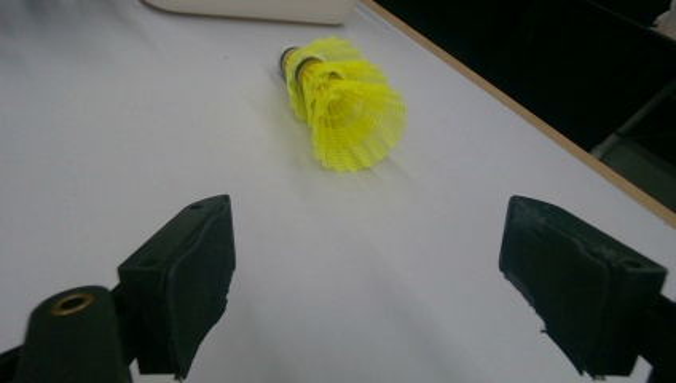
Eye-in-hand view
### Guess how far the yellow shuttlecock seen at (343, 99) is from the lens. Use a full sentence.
The yellow shuttlecock seen at (343, 99) appears at a camera distance of 9.4 inches.

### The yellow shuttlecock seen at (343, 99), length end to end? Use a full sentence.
The longest measurement of the yellow shuttlecock seen at (343, 99) is around 3.9 inches.

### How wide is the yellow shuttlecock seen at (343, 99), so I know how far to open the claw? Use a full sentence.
To grasp the yellow shuttlecock seen at (343, 99), the gripper must open about 2.4 inches.

